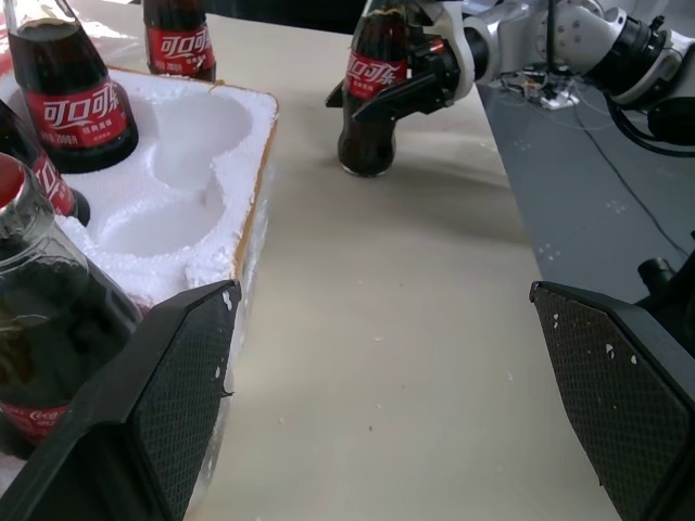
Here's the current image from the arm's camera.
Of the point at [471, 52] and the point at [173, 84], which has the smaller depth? the point at [173, 84]
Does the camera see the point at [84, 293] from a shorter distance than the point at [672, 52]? yes
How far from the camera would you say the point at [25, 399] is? 121 mm
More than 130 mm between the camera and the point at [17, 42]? yes
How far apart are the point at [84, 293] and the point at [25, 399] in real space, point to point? 38 mm
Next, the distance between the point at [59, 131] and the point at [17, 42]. 45 mm
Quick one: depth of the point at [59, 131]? 231 mm
